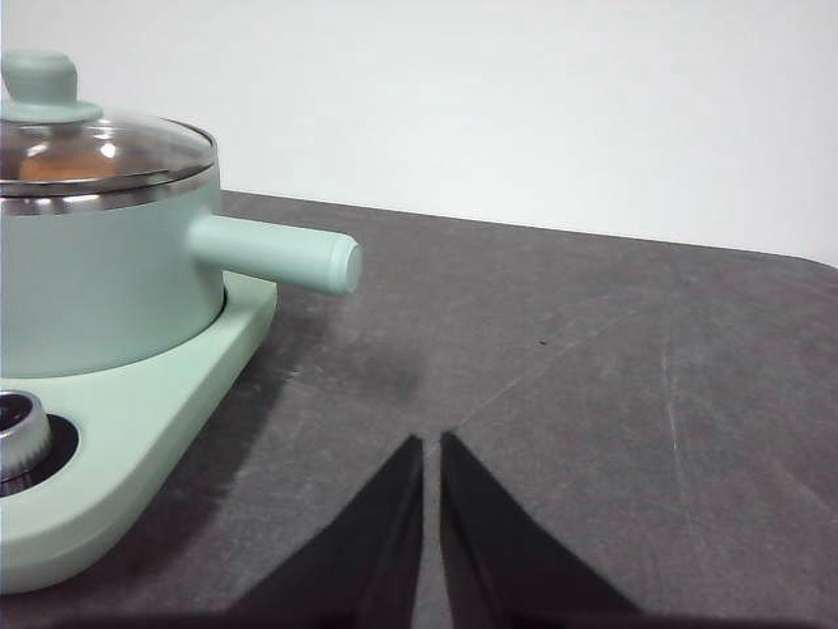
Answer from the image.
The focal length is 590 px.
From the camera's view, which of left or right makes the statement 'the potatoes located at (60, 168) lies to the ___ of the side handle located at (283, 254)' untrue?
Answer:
right
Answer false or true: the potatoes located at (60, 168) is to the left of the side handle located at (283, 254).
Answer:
true
